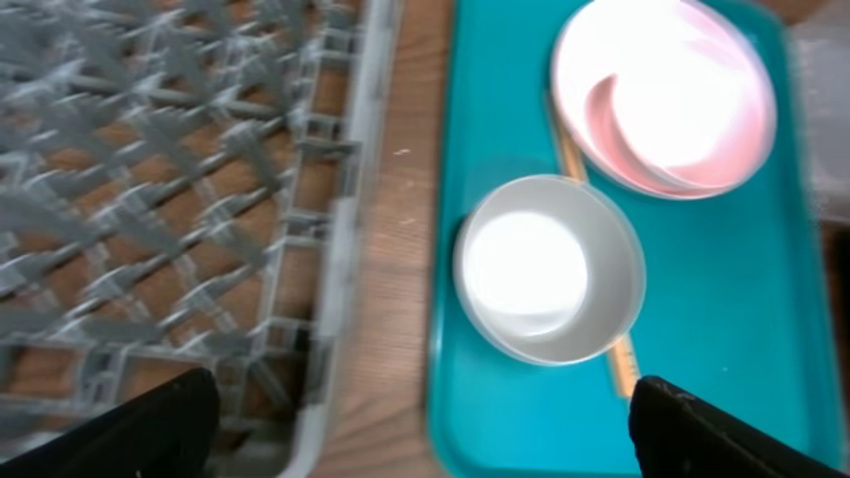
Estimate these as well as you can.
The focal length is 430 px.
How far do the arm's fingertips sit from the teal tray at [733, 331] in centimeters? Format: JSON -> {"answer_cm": 33.6}
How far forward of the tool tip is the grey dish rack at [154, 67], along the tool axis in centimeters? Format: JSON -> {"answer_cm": 24.7}
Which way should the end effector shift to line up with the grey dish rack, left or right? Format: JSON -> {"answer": "left"}
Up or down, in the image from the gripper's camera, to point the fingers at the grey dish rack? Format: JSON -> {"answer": "up"}
